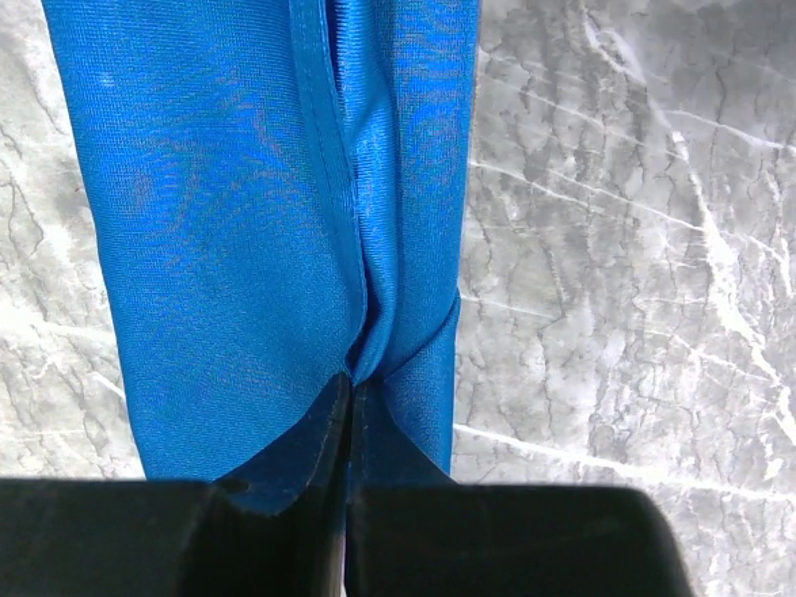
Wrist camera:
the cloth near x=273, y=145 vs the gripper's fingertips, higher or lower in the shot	higher
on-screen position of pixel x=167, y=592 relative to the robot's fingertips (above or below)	below
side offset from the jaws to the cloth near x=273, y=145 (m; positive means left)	0.017
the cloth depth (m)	0.121
